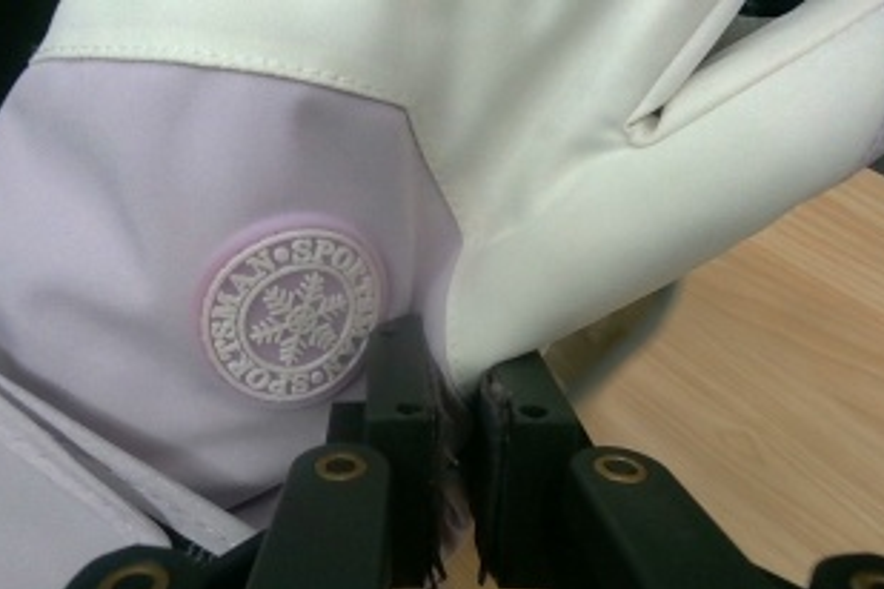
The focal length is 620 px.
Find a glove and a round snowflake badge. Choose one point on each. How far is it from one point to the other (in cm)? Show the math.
Glove: at (207, 215), depth ≈ 7.9 cm
Round snowflake badge: at (296, 324), depth ≈ 8.9 cm
Difference across the image ≈ 1.7 cm
Depth difference = 8.9 - 7.9 = 1.0 cm
Straight-line distance = √(difference across the image² + depth difference²) = √(1.7² + 1.0²) = 2.0 cm
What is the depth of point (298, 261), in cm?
8.4
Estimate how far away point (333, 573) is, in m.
0.054
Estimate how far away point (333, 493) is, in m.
0.064
